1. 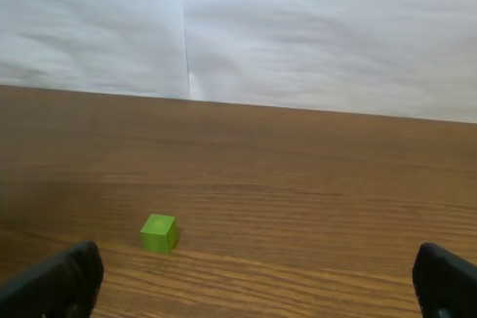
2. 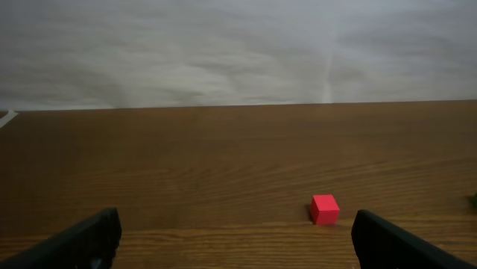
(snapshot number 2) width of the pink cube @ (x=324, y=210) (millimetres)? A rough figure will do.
37 mm

